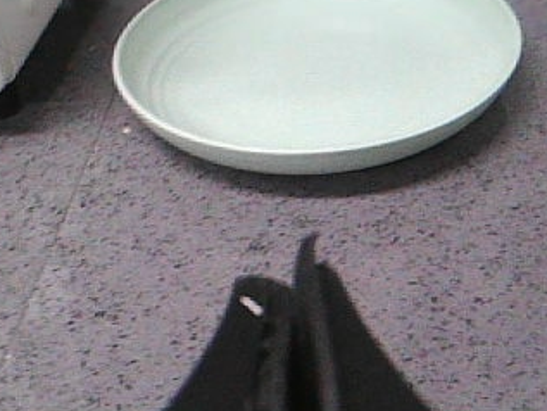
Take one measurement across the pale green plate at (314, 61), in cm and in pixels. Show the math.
Actual span: about 18.6 cm
Edges: (113, 62), (516, 62)
Span in the image = 516 - 113 = 403 px
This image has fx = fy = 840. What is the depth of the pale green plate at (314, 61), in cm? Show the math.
Distance from the camera = focal length * actual span / span in the image = 840 * 18.6 / 403 = 38.8 cm
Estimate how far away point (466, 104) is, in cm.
37.4
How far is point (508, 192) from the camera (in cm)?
33.9
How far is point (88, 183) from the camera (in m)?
0.368
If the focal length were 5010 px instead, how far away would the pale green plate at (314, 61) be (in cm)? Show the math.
Distance from the camera = focal length * actual span / span in the image = 5010 * 18.6 / 403 = 231.2 cm
